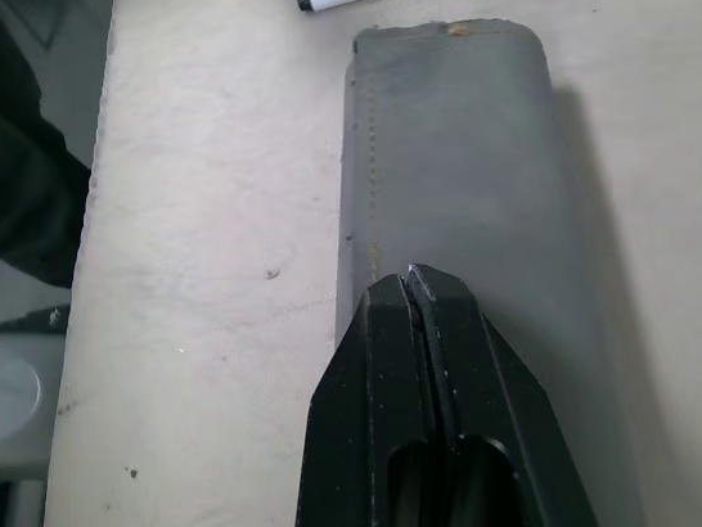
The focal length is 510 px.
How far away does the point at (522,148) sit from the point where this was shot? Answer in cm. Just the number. 12.5
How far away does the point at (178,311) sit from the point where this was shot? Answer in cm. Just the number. 16.1
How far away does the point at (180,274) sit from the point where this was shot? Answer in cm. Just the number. 16.7
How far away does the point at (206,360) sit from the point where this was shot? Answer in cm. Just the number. 15.2
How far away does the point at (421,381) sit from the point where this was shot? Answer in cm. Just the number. 6.7
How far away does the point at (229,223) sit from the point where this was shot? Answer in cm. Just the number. 17.1
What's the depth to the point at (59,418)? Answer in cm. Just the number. 15.4
